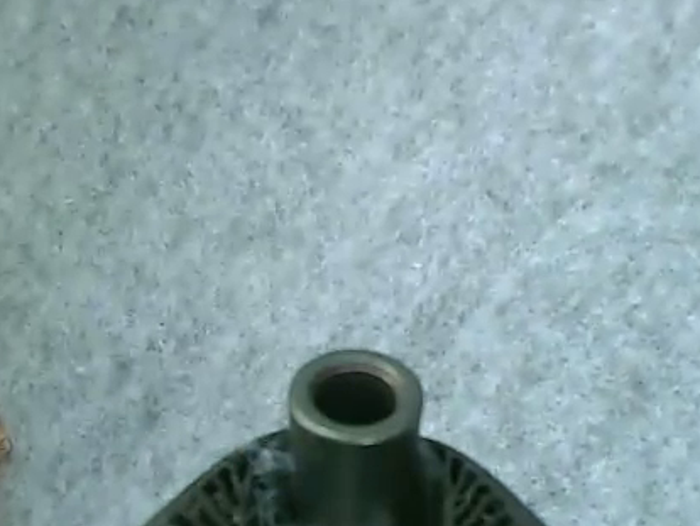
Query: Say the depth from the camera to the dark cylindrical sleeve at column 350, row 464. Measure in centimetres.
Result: Approximately 9.7 centimetres
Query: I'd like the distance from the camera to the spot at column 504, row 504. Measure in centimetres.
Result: Approximately 10.2 centimetres
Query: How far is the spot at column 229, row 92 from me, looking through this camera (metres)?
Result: Approximately 0.218 metres
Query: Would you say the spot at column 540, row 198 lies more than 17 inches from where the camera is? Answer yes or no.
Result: No
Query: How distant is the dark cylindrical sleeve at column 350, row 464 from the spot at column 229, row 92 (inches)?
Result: Approximately 5.7 inches
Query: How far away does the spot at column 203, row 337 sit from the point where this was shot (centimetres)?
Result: Approximately 21.0 centimetres
